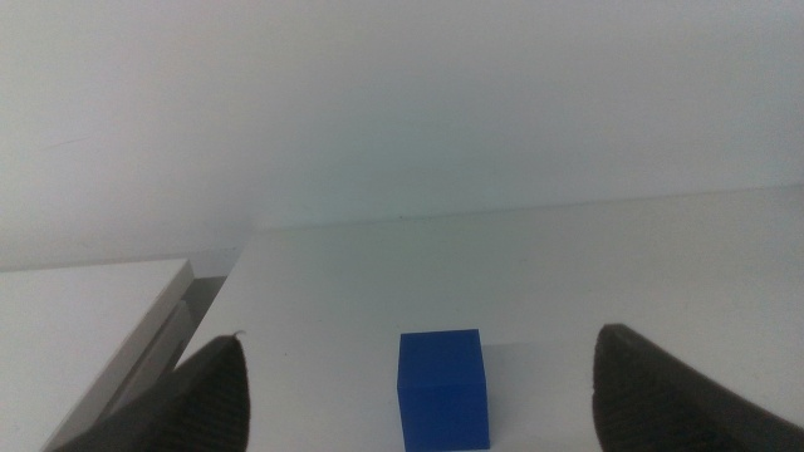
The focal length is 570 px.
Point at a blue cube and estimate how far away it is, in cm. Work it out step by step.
Pixel: (442, 388)
Edge pixels: (397, 394), (486, 388)
Size in pixels = sqrt((486 - 397)**2 + (394 - 388)**2) = 89 px
Real size ~ 4.9 cm
Distance from the camera = focal length * real size / size in pixels = 570 * 4.9 / 89 = 31.4 cm
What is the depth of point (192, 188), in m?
0.62
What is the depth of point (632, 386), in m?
0.10
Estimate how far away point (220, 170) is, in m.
0.61
